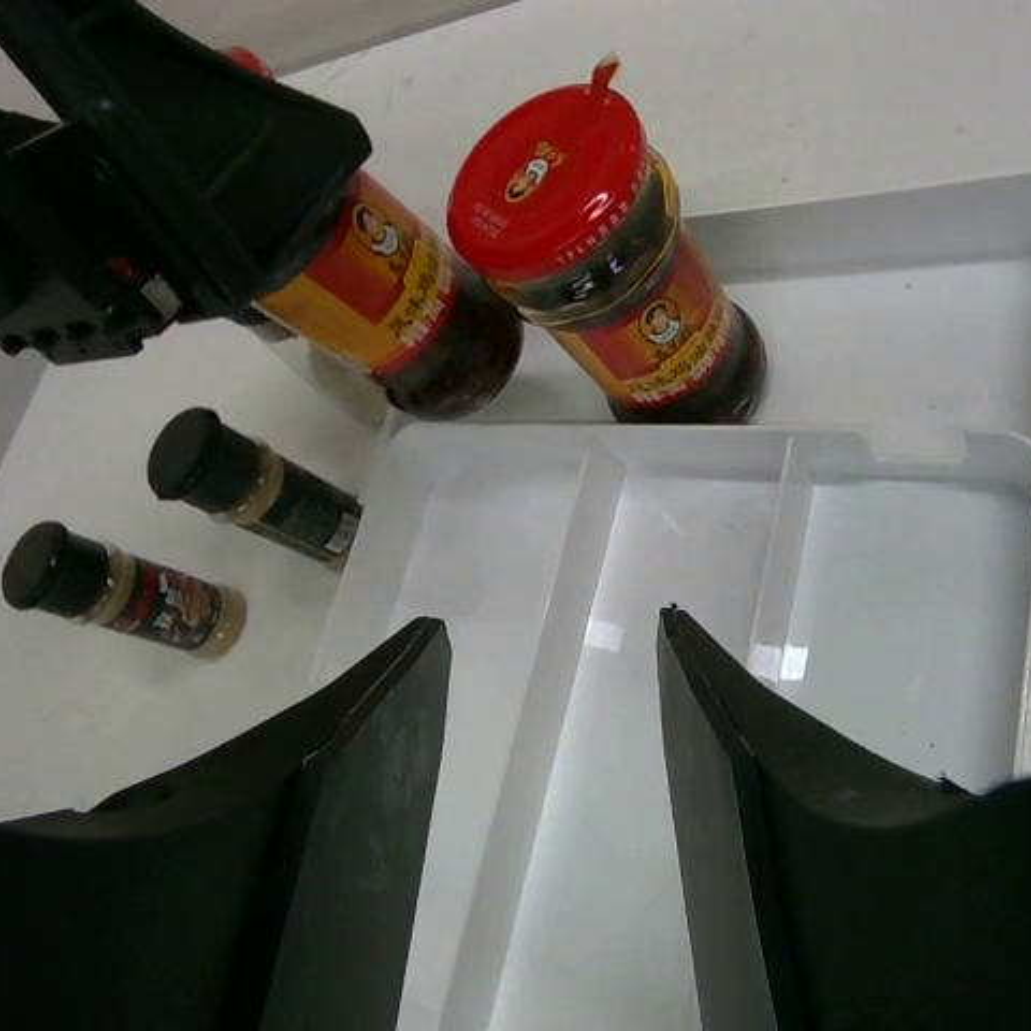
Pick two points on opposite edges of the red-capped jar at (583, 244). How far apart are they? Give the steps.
True span: about 12.0 cm
Edges: (513, 111), (676, 421)
Apparent span = sqrt((676 - 513)^2 + (421 - 111)^2) = 350 px
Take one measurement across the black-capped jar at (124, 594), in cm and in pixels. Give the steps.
True span: about 3.5 cm
Edges: (115, 630), (134, 557)
Apparent span = sqrt((134 - 115)^2 + (630 - 557)^2) = 75 px
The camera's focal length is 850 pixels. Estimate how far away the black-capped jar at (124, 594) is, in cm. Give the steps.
Distance from the camera = focal length * true span / apparent span = 850 * 3.5 / 75 = 39.7 cm
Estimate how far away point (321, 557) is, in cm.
40.1
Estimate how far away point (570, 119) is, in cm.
24.5
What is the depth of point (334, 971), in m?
0.085
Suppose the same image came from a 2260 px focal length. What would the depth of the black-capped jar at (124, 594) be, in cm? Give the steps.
Distance from the camera = focal length * true span / apparent span = 2260 * 3.5 / 75 = 105.5 cm
